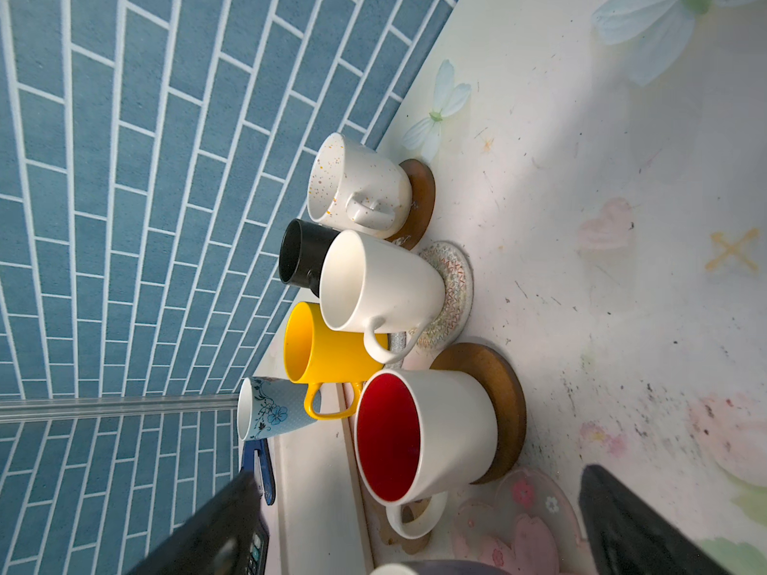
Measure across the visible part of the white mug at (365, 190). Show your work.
Physical size ≈ 12.6 cm
Opposite edges: (311, 171), (410, 206)
Size in the image = √((410 − 311)² + (206 − 171)²) = 105 px
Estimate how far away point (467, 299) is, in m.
0.305
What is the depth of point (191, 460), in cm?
84.9
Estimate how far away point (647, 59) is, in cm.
22.0
